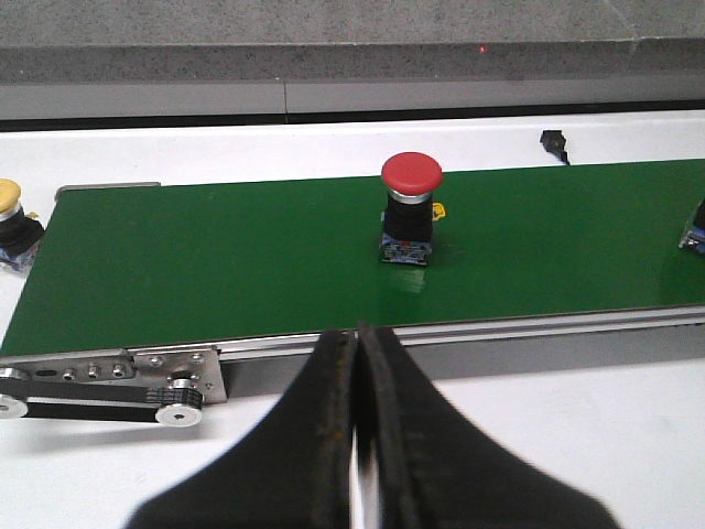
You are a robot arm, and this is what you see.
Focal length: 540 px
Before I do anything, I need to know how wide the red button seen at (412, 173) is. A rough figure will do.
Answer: About 4 cm, judging by the image.
